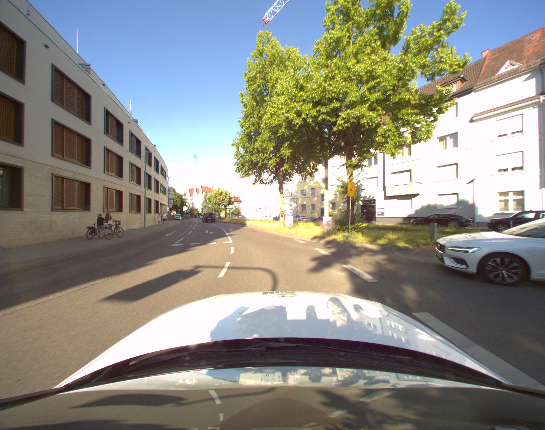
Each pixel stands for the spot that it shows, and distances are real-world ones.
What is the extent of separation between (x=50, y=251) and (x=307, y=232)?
1222cm

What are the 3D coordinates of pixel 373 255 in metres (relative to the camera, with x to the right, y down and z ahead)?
(3.28, 1.40, 6.87)

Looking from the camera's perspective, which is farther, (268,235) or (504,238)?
(268,235)

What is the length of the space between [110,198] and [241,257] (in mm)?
16230

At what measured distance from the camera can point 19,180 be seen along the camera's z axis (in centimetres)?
968

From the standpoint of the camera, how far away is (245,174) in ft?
67.0

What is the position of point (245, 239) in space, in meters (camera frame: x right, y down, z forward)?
(-1.79, 1.50, 12.05)

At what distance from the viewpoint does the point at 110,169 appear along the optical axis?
16943 millimetres

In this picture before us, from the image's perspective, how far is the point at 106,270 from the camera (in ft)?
19.1

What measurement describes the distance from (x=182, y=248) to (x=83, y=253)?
13.3 ft

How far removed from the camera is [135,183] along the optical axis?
72.9 feet

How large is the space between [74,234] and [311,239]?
14.7m

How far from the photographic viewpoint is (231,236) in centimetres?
1378

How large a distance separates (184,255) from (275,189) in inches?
1665

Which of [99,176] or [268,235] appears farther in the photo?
[99,176]

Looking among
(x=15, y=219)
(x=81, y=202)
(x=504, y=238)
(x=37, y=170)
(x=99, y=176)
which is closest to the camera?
(x=504, y=238)

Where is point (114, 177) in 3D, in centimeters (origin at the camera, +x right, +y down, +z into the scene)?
(-1367, -299, 1721)

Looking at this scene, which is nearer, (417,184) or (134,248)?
(134,248)

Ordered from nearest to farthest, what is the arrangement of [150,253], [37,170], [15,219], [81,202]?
[150,253] → [15,219] → [37,170] → [81,202]

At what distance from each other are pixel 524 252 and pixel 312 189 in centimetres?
3524

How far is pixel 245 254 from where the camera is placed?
7.65 m

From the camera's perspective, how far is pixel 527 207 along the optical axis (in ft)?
56.6

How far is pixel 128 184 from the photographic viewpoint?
19835 millimetres
